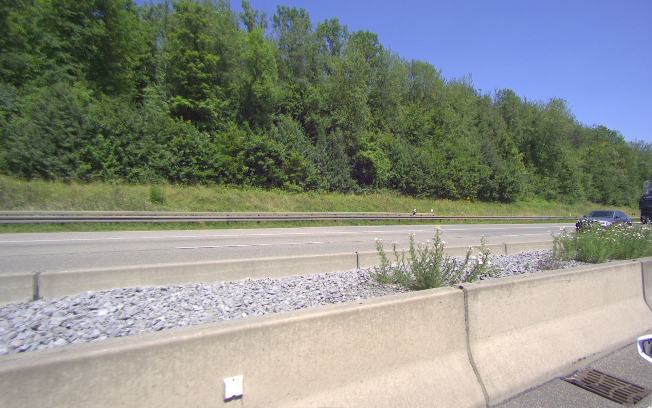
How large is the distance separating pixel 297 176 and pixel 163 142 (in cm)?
1125

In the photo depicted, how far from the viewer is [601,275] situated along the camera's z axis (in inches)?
154

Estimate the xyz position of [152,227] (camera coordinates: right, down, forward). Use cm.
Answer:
(-909, 106, 1727)

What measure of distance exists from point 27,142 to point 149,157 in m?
6.83

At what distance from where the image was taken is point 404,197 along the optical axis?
3521 centimetres

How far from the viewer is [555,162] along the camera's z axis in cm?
6170

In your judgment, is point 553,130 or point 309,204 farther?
point 553,130

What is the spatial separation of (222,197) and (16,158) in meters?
12.3

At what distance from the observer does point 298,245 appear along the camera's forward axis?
11453 millimetres

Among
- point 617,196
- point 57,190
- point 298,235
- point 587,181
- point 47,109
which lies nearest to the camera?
point 298,235

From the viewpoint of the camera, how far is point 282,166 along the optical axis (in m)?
29.3

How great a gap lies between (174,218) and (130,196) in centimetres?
389

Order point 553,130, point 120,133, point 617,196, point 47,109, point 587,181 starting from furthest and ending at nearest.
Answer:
point 617,196
point 587,181
point 553,130
point 120,133
point 47,109

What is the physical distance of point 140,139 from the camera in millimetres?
24440

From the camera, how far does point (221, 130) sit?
29.8 metres

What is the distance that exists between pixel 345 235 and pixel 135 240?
8.49 meters

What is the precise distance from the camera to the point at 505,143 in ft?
173

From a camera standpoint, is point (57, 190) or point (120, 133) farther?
point (120, 133)

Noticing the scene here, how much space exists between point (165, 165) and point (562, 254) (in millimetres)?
25068

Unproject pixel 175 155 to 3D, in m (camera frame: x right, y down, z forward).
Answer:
(-11.41, -3.68, 24.98)

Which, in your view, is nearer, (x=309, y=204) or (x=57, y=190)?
(x=57, y=190)

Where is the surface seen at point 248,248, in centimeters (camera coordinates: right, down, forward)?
(-250, 125, 1046)

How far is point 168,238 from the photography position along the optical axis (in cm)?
1260
